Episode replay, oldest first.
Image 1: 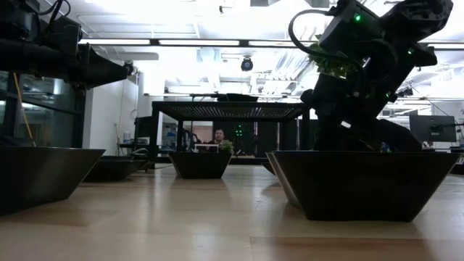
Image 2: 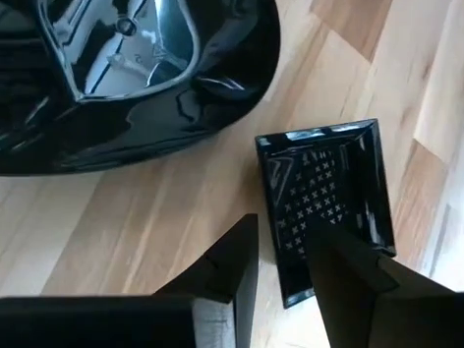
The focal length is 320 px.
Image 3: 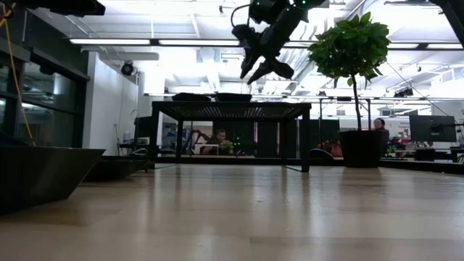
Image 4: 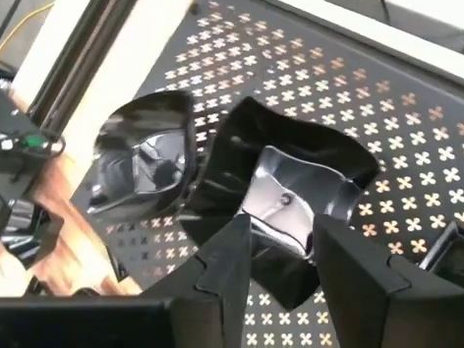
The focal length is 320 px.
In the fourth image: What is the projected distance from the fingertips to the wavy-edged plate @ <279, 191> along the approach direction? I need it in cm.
About 5.9 centimeters.
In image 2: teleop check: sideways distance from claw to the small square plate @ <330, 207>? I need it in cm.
2.1 centimeters to the right.
